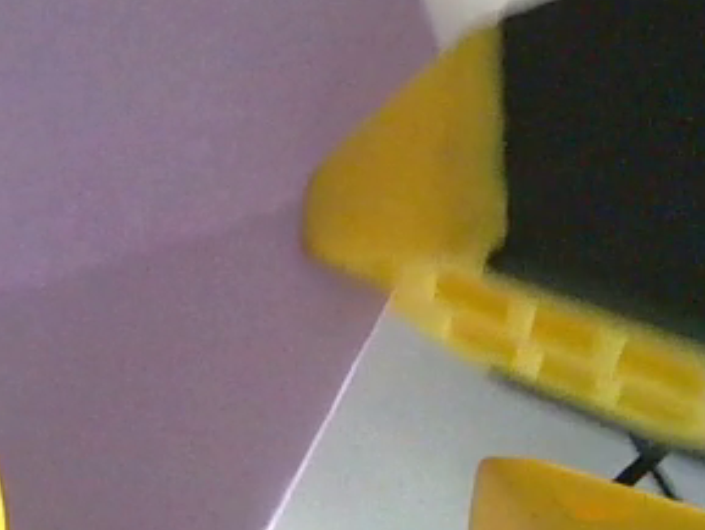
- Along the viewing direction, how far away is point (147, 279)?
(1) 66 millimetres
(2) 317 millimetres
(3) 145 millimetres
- (3) 145 millimetres
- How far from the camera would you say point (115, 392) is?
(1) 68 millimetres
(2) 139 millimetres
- (2) 139 millimetres
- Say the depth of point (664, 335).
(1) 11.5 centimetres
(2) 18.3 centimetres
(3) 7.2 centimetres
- (1) 11.5 centimetres
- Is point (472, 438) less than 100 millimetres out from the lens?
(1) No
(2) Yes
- (1) No
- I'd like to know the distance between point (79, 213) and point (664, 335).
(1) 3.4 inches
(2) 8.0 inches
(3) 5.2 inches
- (1) 3.4 inches
